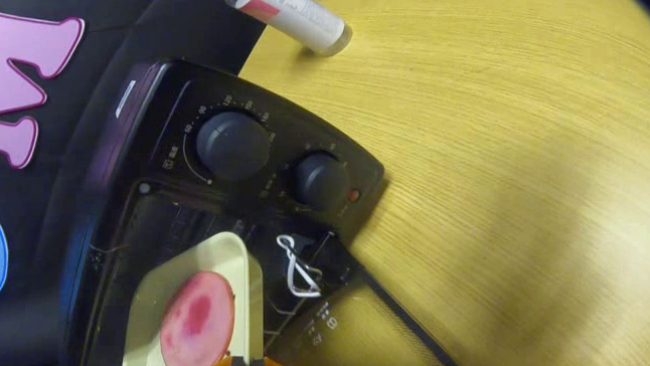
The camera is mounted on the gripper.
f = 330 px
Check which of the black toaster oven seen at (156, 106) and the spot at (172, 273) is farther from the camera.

spot at (172, 273)

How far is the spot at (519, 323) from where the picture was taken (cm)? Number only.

15.9

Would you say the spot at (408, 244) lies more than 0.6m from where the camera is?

no

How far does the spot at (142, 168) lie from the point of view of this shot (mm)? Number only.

136

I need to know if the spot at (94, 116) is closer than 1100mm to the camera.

yes

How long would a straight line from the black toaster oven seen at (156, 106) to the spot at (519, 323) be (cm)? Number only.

23.9

